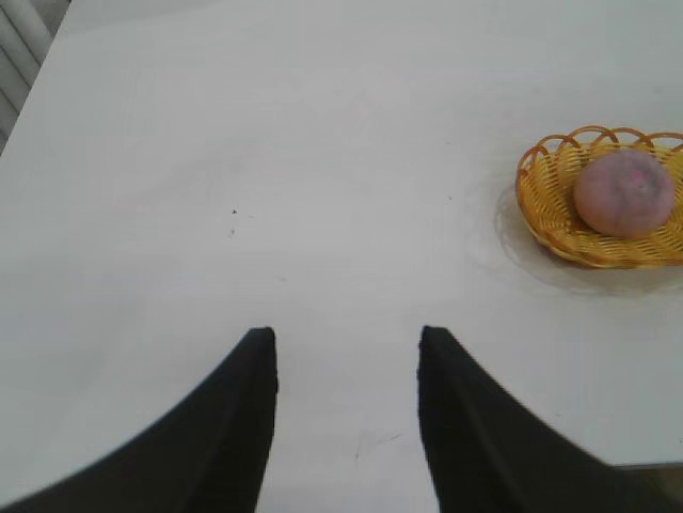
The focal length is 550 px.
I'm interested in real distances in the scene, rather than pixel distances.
The estimated distance from the point at x=241, y=253 to the point at x=317, y=452 is six inches.
The estimated distance from the point at x=100, y=210 to the point at x=346, y=34 is twelve inches.
The estimated distance from the point at x=385, y=245 to the point at x=38, y=25 is twenty-one inches.
By my estimate, the point at x=346, y=34 is twenty-three inches from the camera.
In this image, the point at x=241, y=253 is behind the point at x=317, y=452 by roughly four inches.
In this photo, of the point at x=100, y=210 and the point at x=606, y=192, the one closer to the camera is the point at x=606, y=192.
Of the two, the point at x=385, y=245 and the point at x=38, y=25, the one nearest the camera is the point at x=385, y=245.
